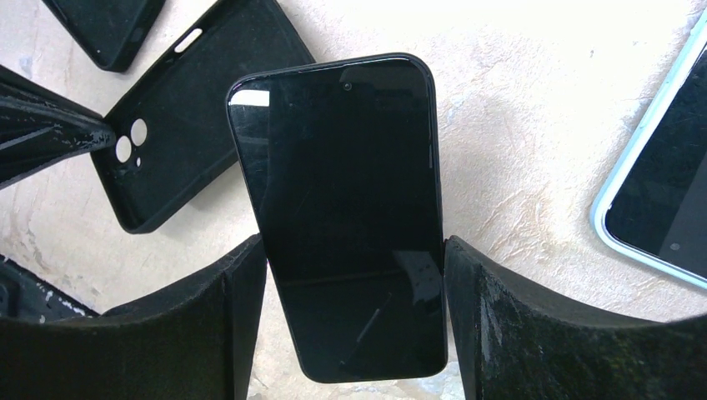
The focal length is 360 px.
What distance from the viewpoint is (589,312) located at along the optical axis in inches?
2.85

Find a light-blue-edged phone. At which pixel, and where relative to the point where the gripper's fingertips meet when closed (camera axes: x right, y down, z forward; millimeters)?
(659, 192), offset (118, -21, -11)

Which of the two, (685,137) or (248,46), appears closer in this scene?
(685,137)

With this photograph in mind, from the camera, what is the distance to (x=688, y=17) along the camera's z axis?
0.139m

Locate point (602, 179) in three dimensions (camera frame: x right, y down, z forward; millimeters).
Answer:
(106, -12, 157)

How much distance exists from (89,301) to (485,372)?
1.093 ft

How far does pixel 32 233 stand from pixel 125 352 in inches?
14.22

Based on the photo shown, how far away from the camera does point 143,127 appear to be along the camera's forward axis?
0.716 feet

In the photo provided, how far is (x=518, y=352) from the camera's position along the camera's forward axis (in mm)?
79

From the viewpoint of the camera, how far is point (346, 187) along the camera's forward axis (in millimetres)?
133

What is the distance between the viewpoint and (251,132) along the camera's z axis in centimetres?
12.9

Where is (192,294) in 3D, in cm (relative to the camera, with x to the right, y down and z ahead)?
(-4.0, 2.1, 8.5)

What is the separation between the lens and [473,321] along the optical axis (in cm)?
10.9

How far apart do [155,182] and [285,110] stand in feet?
0.441

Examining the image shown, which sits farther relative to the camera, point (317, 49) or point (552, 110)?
point (317, 49)

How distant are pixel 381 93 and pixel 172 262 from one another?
0.212 meters

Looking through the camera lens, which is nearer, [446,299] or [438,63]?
[446,299]

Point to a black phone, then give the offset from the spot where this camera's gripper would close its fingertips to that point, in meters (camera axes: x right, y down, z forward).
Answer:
[342, 208], offset (-0.005, -0.014, -0.014)

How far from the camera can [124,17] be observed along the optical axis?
0.234 meters
